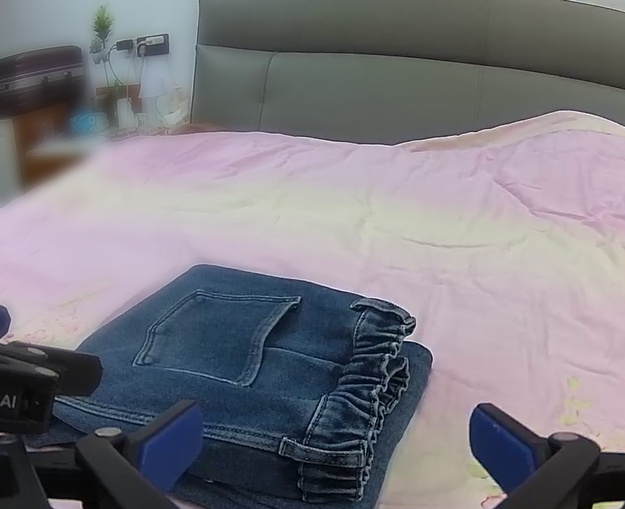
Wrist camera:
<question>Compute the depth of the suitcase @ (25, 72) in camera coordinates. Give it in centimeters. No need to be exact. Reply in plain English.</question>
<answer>The distance between the lens and the suitcase @ (25, 72) is 152 centimeters.</answer>
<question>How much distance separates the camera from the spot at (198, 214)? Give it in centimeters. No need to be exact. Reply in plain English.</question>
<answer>In camera coordinates, the spot at (198, 214) has a depth of 78 centimeters.</answer>
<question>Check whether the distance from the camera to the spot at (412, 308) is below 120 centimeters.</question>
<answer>Yep.</answer>
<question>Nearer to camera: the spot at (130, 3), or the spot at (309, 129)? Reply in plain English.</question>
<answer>Measured from the camera, the closer of the spot at (130, 3) and the spot at (309, 129) is the spot at (309, 129).</answer>
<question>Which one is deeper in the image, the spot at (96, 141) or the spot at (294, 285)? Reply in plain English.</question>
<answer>Between the spot at (294, 285) and the spot at (96, 141), the object deeper in the scene is the spot at (96, 141).</answer>
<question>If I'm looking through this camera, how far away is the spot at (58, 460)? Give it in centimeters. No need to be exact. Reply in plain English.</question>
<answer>The distance between the lens and the spot at (58, 460) is 8 centimeters.</answer>
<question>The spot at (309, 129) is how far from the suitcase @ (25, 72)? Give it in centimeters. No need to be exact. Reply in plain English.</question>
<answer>The spot at (309, 129) lies at a distance from the suitcase @ (25, 72) of about 121 centimeters.</answer>
